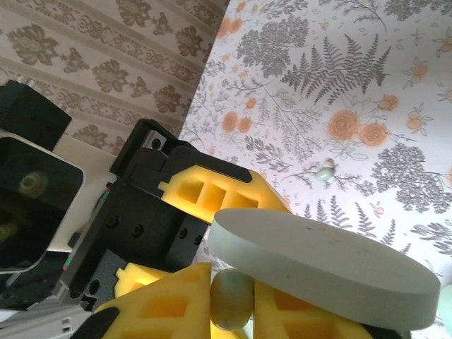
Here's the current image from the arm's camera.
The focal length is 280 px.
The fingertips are 0.271 m off the table.
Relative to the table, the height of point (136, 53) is 0.120 m.
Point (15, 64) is 0.309 m above the table.
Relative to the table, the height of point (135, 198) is 0.279 m.
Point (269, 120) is 0.000 m above the table.
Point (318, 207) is 0.000 m above the table.
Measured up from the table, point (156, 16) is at 0.106 m.
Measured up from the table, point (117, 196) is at 0.288 m.
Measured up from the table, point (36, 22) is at 0.295 m.
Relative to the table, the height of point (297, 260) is 0.283 m.
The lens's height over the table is 0.342 m.
